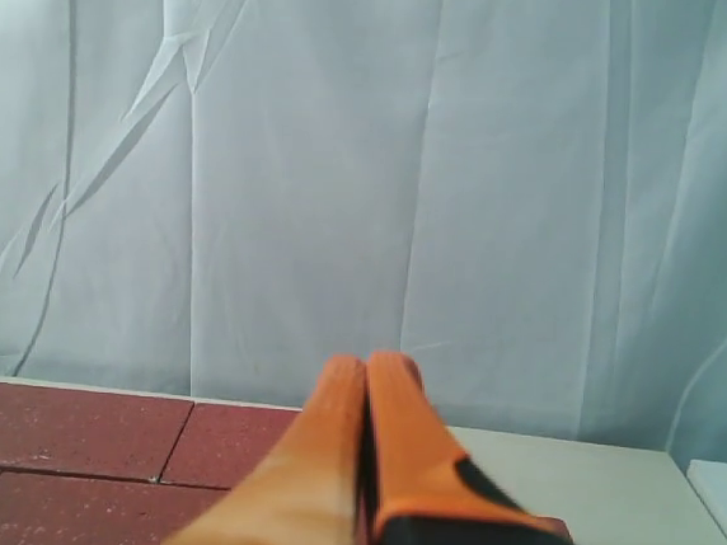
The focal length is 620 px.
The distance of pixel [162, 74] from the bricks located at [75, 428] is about 35 cm.
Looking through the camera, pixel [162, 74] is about 63 cm away.
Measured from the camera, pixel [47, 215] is 70 cm away.
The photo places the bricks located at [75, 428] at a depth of 59 cm.
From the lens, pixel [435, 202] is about 66 cm away.
